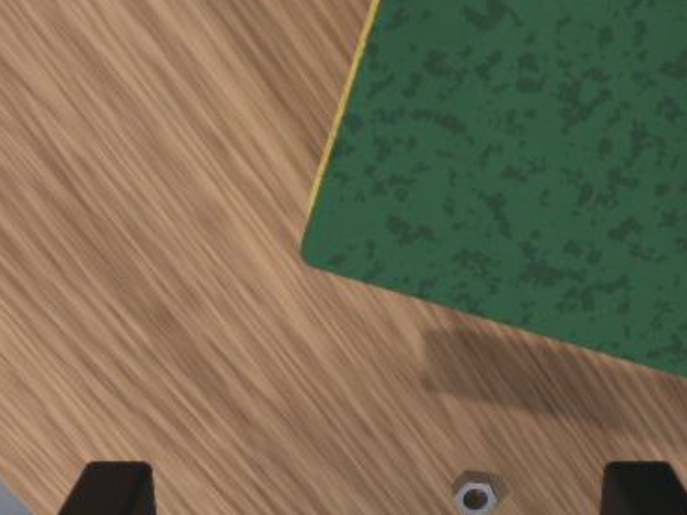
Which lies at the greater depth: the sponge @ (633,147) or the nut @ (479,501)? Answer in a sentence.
The nut sits farther back.
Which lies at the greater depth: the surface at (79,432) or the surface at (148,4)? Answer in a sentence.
The surface at (79,432) sits farther back.
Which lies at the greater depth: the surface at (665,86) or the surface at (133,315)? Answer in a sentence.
The surface at (133,315) sits farther back.
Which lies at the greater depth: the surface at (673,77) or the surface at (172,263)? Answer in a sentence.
The surface at (172,263) sits farther back.
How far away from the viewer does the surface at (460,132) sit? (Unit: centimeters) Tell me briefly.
Close to 12.9 cm.
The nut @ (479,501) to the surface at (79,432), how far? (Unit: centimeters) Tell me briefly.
approx 10.3 cm
